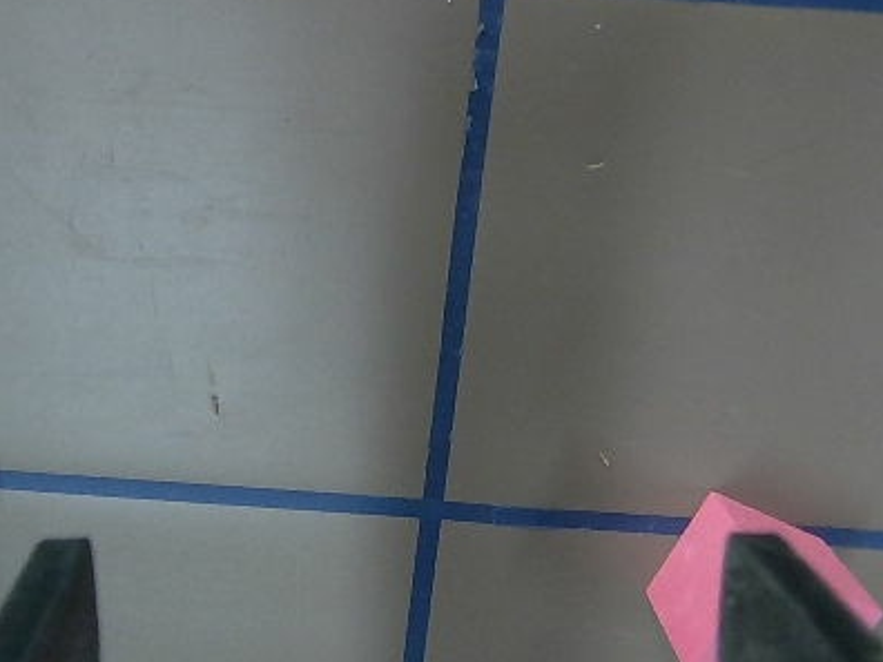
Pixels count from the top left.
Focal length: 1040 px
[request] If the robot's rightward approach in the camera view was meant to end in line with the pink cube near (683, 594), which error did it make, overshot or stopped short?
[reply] stopped short
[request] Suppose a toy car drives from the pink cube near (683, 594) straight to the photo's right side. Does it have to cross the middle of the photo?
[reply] no
